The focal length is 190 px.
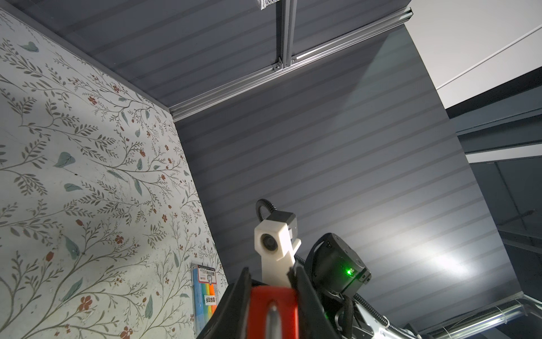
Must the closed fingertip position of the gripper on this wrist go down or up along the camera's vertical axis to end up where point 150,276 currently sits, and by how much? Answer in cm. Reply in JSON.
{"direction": "down", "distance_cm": 12.8}

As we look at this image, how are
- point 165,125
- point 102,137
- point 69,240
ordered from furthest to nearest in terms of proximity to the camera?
point 165,125
point 102,137
point 69,240

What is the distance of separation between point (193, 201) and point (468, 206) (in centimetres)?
93.6

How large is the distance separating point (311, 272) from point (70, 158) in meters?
0.382

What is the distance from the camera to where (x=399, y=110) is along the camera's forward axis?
27.20 inches

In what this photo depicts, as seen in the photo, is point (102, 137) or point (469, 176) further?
point (469, 176)

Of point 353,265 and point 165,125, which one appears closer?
point 353,265

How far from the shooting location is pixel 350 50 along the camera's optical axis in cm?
71.3

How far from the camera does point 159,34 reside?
1.412 ft

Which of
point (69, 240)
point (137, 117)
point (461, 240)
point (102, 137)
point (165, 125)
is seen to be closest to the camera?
point (69, 240)

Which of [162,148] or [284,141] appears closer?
[162,148]

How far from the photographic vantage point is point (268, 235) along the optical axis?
16.1 cm

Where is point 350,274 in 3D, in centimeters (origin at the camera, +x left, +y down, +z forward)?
(-10.0, 12.3, 24.0)

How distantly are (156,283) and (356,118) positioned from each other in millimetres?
731

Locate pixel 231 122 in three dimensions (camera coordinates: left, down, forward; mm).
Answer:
(150, -167, 721)

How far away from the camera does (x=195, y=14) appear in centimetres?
41.9

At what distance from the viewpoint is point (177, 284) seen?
0.400 metres

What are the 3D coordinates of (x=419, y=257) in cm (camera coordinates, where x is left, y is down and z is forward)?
(-52.0, 28.6, 66.2)

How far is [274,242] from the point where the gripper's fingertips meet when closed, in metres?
0.063

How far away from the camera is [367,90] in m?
0.701

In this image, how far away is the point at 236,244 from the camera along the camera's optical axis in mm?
696

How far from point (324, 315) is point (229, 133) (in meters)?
0.701

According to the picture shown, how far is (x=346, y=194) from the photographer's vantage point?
0.685 meters

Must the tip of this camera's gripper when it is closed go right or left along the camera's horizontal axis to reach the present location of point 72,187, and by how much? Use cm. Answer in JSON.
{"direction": "left", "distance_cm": 28.1}

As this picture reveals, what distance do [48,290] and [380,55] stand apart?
97.1 cm

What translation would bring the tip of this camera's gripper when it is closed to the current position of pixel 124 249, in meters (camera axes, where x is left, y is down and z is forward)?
(0.239, 0.072, 0.218)

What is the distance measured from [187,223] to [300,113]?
511mm
